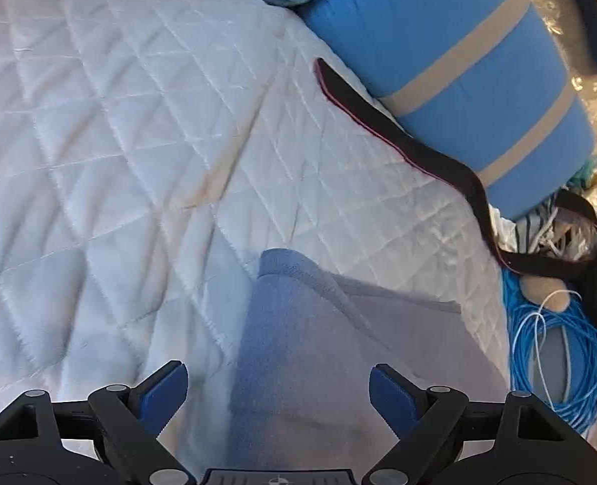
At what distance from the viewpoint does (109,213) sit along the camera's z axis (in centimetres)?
17.0

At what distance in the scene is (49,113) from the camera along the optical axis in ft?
0.532

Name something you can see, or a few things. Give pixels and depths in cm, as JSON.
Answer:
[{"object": "quilt", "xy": [56, 146], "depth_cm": 16.0}]

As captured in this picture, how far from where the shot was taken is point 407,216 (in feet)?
1.472

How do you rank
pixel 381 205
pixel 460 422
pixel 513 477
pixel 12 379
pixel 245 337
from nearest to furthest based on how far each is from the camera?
pixel 513 477
pixel 460 422
pixel 12 379
pixel 245 337
pixel 381 205

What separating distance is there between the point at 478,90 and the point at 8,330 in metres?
0.618

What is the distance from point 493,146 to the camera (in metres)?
0.569

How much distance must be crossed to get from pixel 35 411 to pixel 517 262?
0.805 metres

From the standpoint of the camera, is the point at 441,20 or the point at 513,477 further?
the point at 441,20

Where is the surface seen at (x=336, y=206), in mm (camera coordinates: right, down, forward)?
(35, -33, 337)

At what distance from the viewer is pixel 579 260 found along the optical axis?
0.652 m

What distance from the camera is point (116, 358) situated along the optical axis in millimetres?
145

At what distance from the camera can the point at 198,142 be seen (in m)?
0.229

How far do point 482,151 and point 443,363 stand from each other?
1.360ft

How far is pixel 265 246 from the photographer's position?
0.249 meters

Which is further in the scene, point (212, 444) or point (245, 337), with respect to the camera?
point (245, 337)

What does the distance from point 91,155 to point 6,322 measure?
0.099 meters

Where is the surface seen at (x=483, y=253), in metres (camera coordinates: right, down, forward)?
(0.334, 0.013, 0.616)
